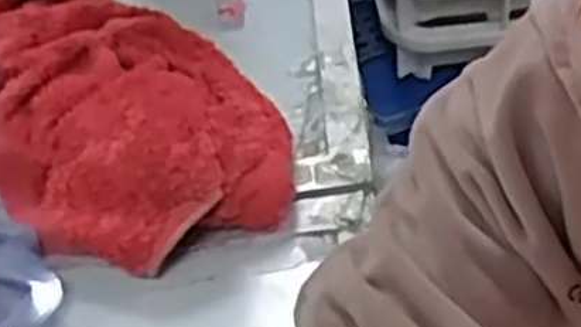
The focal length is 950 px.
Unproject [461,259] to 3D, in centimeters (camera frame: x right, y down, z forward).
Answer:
(6.1, 3.4, 33.6)

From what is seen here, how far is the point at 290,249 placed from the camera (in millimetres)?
522

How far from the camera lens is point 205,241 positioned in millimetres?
529

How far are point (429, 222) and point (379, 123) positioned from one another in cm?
57.3

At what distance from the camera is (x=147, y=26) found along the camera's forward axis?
0.620m

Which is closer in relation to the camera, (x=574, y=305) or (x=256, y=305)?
(x=574, y=305)

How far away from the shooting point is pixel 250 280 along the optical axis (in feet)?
1.676

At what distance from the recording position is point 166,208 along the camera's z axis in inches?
19.81

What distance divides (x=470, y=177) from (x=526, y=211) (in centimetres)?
2.5

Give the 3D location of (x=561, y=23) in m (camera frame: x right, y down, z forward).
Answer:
(0.089, -0.046, 0.308)

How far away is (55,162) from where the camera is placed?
534 mm

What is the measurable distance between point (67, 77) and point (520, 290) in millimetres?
335

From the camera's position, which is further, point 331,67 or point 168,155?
point 331,67

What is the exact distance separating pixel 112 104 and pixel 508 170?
0.928ft

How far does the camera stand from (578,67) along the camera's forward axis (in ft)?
0.986

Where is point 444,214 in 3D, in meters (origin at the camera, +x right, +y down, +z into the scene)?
(0.056, 0.018, 0.341)

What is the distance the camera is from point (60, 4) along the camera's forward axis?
0.619m

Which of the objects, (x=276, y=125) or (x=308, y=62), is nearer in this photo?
(x=276, y=125)

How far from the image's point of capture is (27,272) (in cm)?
51.1

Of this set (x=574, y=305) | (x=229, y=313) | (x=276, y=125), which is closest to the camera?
(x=574, y=305)

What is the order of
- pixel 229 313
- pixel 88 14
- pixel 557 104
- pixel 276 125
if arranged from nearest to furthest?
pixel 557 104 → pixel 229 313 → pixel 276 125 → pixel 88 14

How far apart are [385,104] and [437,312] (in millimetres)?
613

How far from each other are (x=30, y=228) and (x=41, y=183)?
30 mm
